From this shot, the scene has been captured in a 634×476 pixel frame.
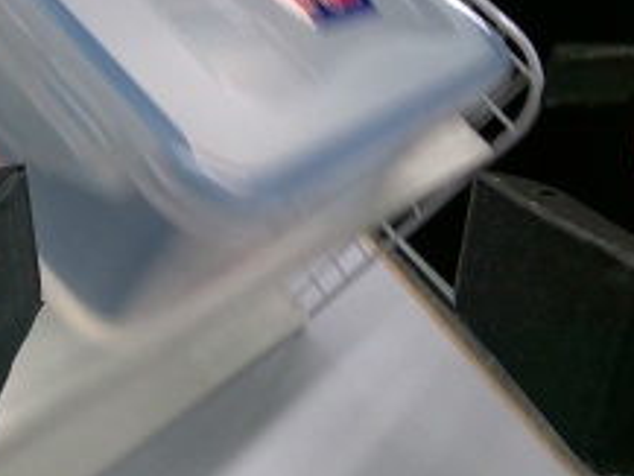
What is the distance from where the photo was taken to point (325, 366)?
0.48m

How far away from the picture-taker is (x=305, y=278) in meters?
0.53

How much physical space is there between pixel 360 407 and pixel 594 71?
28.4cm

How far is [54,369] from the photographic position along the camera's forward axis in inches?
13.40

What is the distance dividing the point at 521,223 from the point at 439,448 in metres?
0.44

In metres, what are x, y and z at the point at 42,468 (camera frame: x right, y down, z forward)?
(-0.140, 0.118, 0.306)

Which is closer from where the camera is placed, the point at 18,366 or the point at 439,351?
the point at 18,366

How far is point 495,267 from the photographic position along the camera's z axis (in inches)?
4.11

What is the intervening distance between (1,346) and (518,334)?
77 millimetres

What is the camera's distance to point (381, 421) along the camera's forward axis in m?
0.48

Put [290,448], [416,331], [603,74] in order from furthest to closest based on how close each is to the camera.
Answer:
[416,331] → [290,448] → [603,74]

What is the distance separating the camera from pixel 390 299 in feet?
1.90

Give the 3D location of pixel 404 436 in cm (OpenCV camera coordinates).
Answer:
(6.2, 14.7, 48.9)

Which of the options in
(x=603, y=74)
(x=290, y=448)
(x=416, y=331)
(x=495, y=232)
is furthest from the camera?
(x=416, y=331)

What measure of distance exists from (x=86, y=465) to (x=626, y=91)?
0.31m

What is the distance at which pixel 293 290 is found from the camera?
50.6cm

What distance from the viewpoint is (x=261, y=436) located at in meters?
0.41

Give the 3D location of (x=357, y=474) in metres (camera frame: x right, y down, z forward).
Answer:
(0.026, 0.159, 0.440)

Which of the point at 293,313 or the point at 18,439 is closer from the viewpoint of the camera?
the point at 18,439

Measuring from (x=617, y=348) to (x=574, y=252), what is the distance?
0.01 meters

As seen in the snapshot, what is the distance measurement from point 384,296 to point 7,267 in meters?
0.50

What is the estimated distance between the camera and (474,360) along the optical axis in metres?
0.60

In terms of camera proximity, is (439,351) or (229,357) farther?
(439,351)
